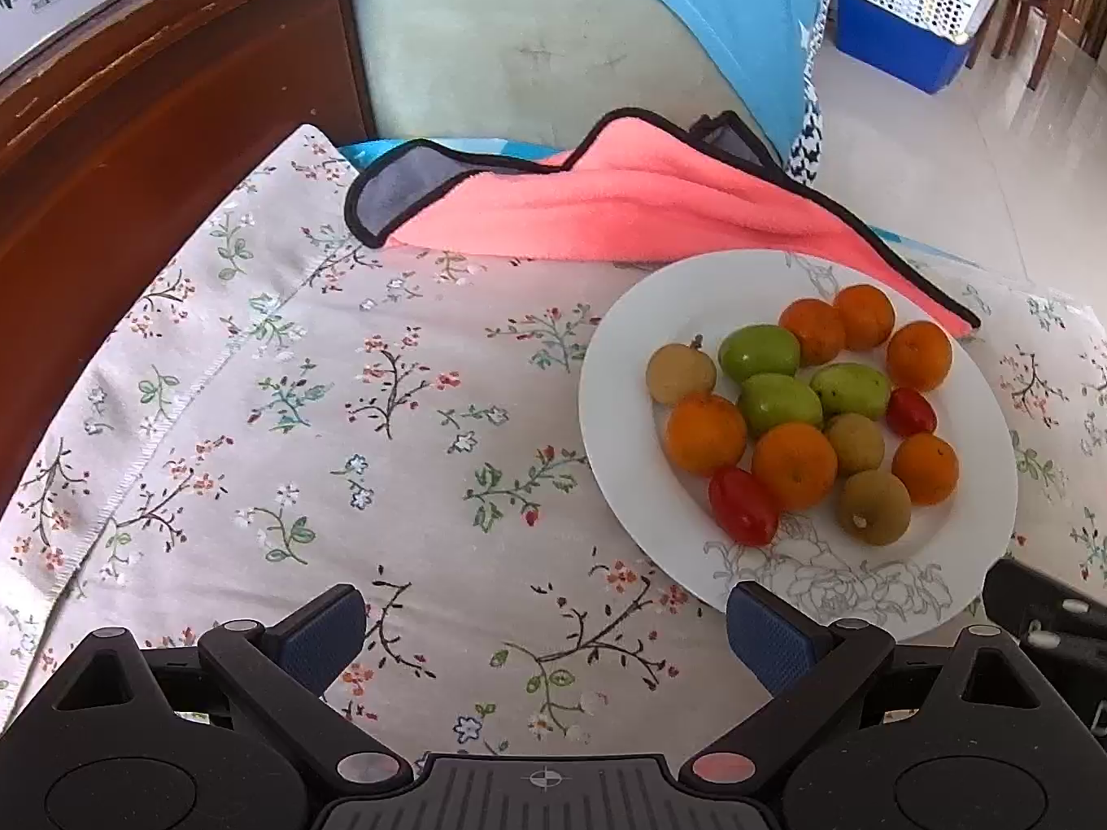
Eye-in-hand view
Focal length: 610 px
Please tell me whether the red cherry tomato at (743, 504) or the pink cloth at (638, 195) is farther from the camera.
the pink cloth
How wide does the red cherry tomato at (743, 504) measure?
0.8 inches
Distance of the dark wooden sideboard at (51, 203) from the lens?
7.6 inches
